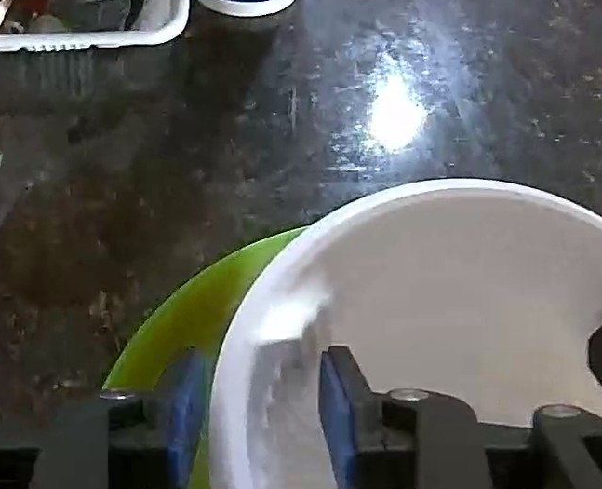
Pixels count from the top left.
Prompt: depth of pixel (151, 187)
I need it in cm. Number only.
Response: 28.0

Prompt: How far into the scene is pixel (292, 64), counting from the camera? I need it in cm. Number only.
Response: 33.6

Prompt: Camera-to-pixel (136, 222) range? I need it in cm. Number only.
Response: 26.9

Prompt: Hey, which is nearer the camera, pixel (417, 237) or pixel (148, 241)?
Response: pixel (417, 237)

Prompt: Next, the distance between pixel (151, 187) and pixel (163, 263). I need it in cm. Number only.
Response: 3.8

